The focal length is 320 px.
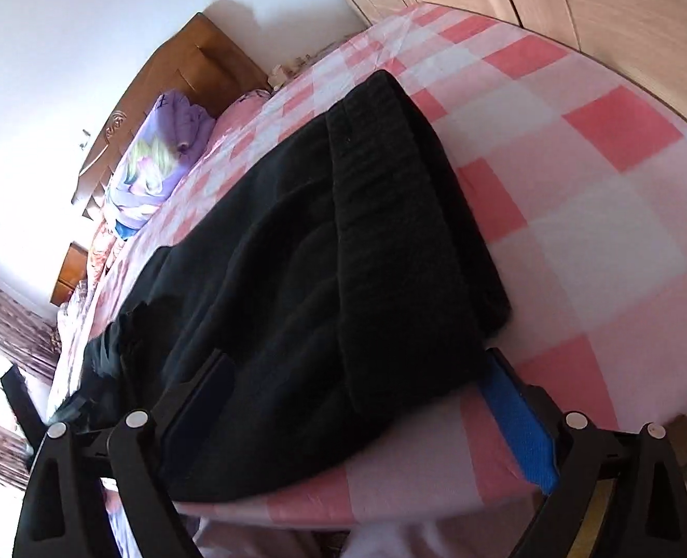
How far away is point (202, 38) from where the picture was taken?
3.901 feet

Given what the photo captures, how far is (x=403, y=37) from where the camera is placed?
1.002 feet

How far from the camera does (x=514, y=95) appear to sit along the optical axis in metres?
0.159

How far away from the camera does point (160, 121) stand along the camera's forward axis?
1.112m

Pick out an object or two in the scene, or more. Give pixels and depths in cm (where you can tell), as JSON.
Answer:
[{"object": "black pants", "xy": [332, 256]}, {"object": "checked bed", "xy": [612, 214], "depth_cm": 9.7}]

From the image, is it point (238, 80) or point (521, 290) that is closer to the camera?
point (521, 290)

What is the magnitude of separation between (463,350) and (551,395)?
0.128ft

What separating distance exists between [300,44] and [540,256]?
5.966ft

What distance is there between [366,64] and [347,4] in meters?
1.481

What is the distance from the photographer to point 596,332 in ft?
0.288

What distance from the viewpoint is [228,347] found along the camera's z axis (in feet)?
0.609

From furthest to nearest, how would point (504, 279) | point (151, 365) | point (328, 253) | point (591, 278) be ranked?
1. point (151, 365)
2. point (328, 253)
3. point (504, 279)
4. point (591, 278)

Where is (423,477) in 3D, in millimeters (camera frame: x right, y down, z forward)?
(30, 77, 103)

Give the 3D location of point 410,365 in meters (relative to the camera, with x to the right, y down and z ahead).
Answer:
(0.022, 0.030, 0.104)

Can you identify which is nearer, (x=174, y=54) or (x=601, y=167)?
(x=601, y=167)

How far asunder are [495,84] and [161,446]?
0.258 meters

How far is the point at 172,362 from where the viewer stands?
0.228 meters

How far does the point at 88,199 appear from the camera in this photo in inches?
71.64
